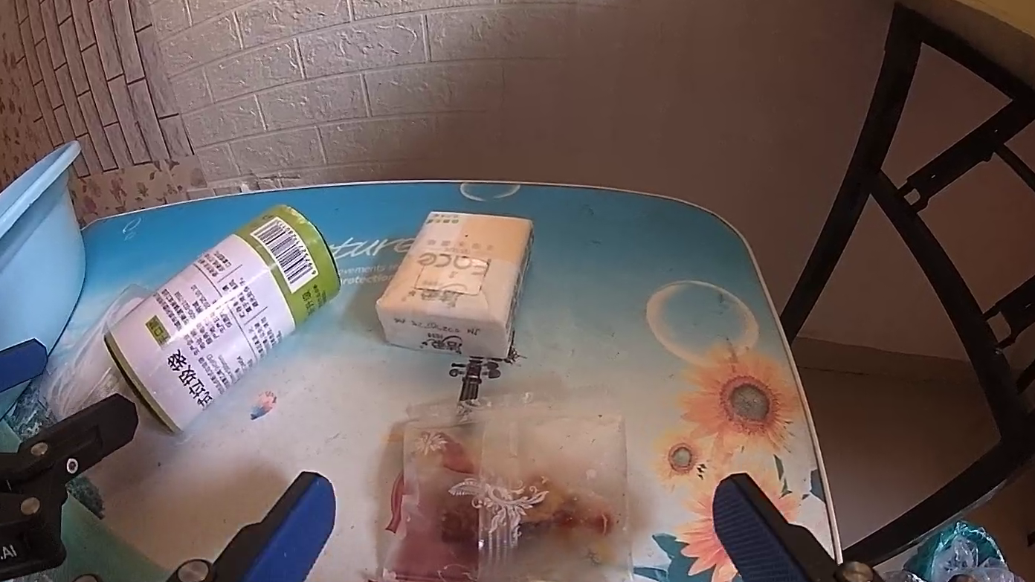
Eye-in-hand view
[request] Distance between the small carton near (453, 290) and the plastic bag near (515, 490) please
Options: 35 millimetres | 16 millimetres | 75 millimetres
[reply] 75 millimetres
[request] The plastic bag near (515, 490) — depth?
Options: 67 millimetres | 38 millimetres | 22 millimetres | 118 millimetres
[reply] 118 millimetres
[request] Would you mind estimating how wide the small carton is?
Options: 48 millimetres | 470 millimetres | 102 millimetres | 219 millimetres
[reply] 48 millimetres
